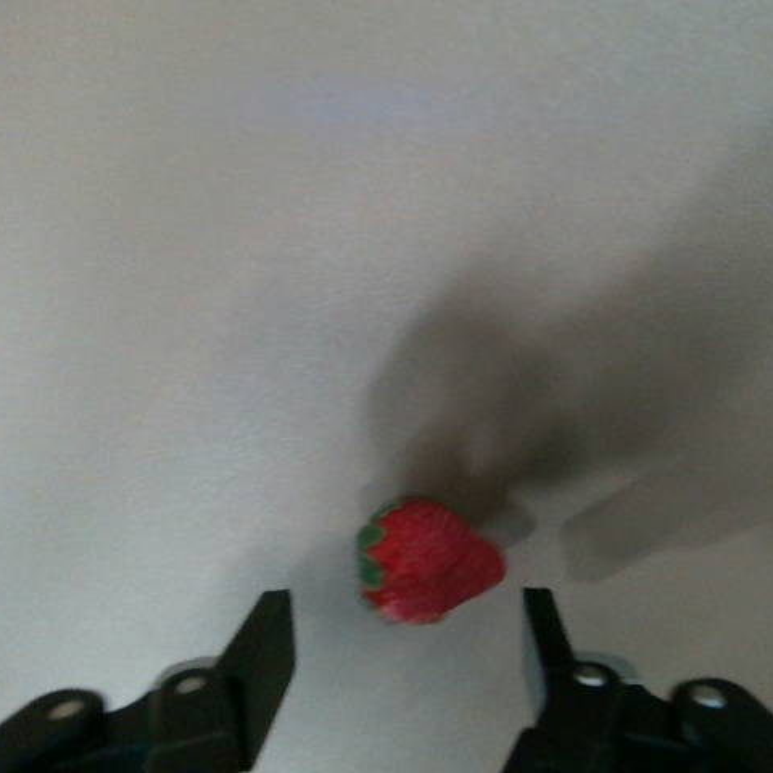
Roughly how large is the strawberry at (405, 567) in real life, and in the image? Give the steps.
True size ≈ 3.3 cm
Endpoints: (362, 594), (469, 528)
Size in the image = sqrt((469 - 362)^2 + (594 - 528)^2) = 126 px
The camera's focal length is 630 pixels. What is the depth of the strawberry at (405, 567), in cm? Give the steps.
Depth = focal length * true size / size in the image = 630 * 3.3 / 126 = 16.5 cm
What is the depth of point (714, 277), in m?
0.137
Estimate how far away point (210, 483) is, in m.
0.197
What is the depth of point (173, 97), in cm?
14.8
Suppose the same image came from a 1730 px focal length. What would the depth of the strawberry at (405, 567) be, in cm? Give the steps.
Depth = focal length * true size / size in the image = 1730 * 3.3 / 126 = 45.3 cm
